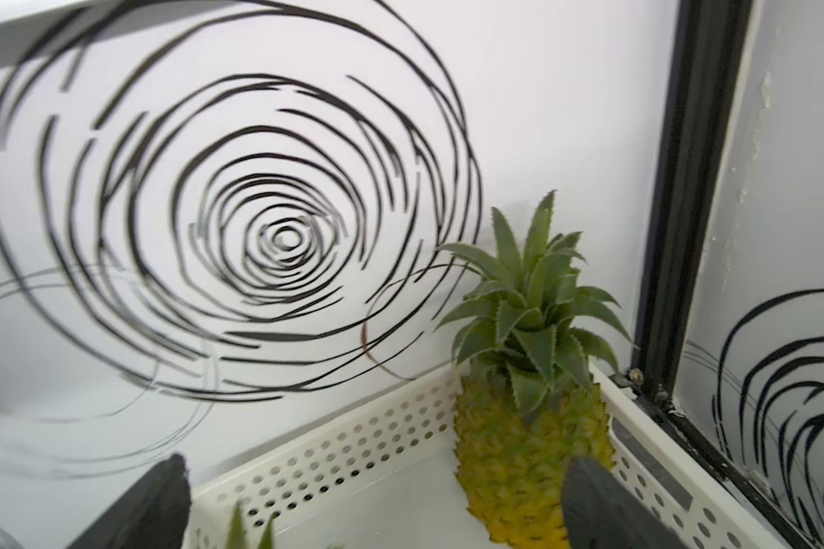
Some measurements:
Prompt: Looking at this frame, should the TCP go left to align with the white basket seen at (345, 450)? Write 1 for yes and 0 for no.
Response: 1

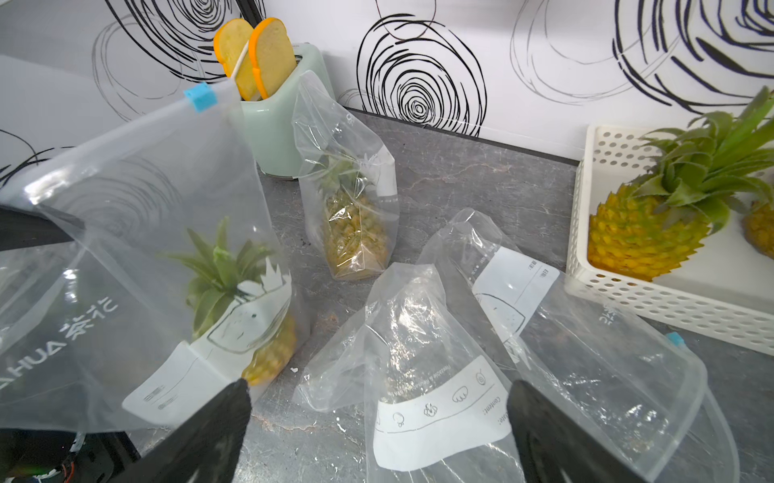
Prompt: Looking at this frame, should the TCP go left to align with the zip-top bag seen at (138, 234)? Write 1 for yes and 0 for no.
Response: 1

